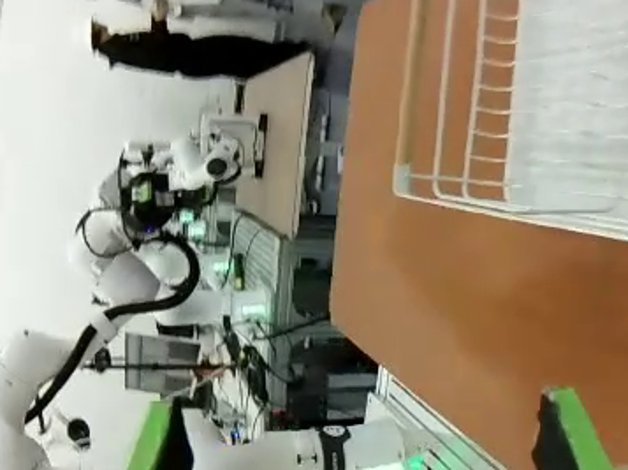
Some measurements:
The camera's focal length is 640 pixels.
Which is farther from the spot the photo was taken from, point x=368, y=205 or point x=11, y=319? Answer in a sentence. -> Ranking point x=368, y=205 and point x=11, y=319 by depth, the farther comes out as point x=11, y=319.
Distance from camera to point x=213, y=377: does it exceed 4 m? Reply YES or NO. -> NO
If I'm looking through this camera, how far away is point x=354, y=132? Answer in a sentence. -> The distance between the camera and point x=354, y=132 comes out to 1.18 m.
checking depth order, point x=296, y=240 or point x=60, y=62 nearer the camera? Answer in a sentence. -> Of point x=296, y=240 and point x=60, y=62, the one in front from the camera's view is point x=296, y=240.
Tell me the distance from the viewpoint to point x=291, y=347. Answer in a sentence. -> Seen from the camera, point x=291, y=347 lies at a depth of 2.21 m.
